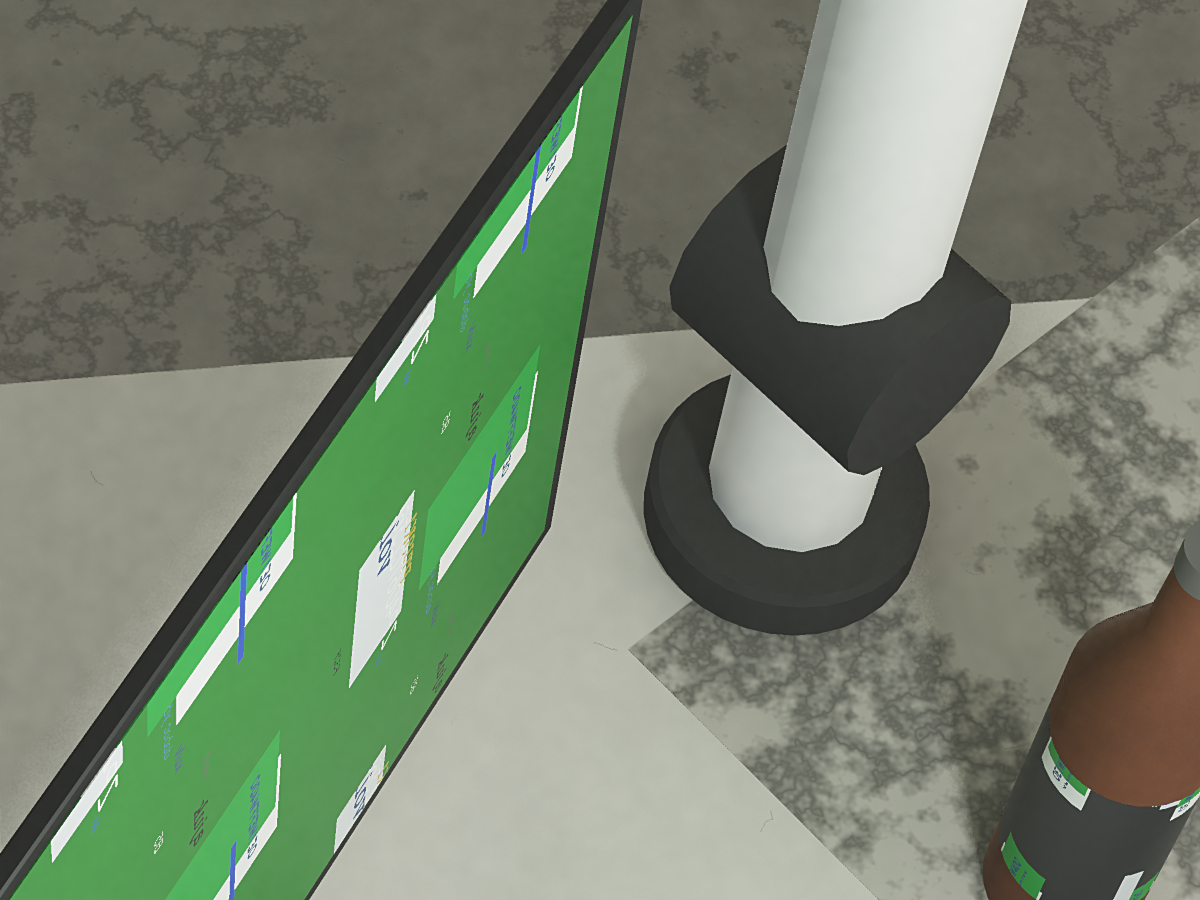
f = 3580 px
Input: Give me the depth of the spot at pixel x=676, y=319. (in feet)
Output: 9.5 ft
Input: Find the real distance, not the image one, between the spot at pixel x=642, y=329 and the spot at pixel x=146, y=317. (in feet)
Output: 1.3 ft
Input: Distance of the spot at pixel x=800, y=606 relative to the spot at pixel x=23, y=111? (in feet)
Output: 4.6 ft
